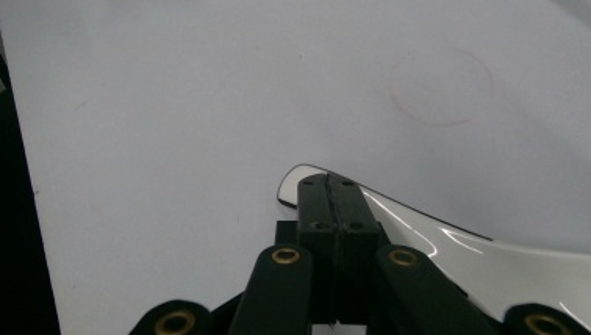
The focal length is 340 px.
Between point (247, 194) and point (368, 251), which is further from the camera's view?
point (247, 194)

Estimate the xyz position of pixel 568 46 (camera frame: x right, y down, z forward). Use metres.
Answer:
(0.105, -0.047, 0.133)

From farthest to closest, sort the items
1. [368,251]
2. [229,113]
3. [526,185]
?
[229,113]
[526,185]
[368,251]

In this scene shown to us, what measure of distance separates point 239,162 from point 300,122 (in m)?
0.029

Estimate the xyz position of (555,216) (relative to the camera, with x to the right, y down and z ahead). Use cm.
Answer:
(8.3, 1.6, 10.8)

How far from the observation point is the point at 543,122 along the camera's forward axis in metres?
0.122

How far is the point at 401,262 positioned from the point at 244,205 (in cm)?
7.3

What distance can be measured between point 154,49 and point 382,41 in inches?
4.35

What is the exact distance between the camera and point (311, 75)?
5.78 inches

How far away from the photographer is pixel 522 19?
0.464 ft

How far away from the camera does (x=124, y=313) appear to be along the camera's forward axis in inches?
4.59

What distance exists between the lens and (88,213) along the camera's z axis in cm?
13.6

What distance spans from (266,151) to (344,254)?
71 mm

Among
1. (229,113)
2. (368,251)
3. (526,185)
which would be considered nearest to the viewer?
(368,251)

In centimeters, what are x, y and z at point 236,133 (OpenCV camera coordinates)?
(-2.4, -1.4, 14.1)

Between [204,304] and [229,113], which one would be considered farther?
[229,113]

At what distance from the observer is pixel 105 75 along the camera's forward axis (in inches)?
6.60

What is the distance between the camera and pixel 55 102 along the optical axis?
0.166m

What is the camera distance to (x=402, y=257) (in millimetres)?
67

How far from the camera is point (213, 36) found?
167mm

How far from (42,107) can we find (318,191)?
155 millimetres

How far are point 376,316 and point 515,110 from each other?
0.325ft

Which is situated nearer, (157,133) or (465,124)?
(465,124)
